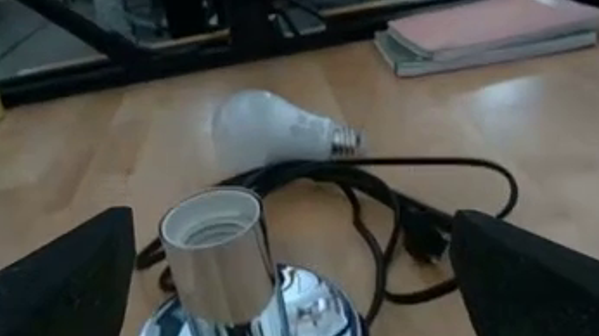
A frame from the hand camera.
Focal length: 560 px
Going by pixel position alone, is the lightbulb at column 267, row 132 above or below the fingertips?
above
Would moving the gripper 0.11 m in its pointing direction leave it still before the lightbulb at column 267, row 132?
yes
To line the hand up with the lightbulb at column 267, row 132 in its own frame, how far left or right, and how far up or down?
right: 0.010 m and down: 0.076 m
